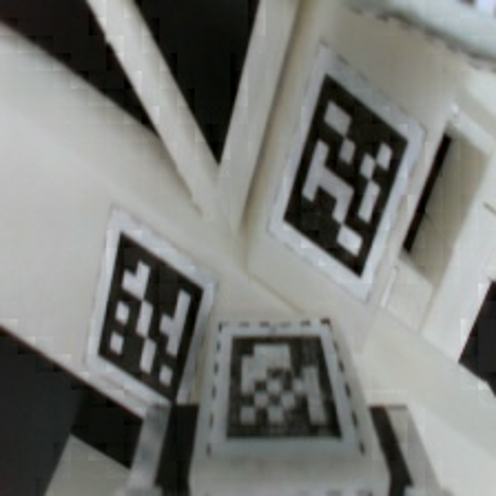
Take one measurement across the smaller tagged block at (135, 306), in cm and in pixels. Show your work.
True size ≈ 2.4 cm
Opposite edges: (97, 298), (203, 322)
Apparent size = √((203 − 97)² + (322 − 298)²) = 109 px
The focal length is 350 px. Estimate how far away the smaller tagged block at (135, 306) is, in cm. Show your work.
Distance from the camera = focal length × true size / apparent size = 350 × 2.4 / 109 = 7.7 cm
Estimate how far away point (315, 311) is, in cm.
8.1
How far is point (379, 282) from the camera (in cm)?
7.9
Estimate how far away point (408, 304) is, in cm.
15.9
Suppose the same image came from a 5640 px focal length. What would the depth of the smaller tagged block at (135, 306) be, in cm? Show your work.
Distance from the camera = focal length × true size / apparent size = 5640 × 2.4 / 109 = 124.2 cm
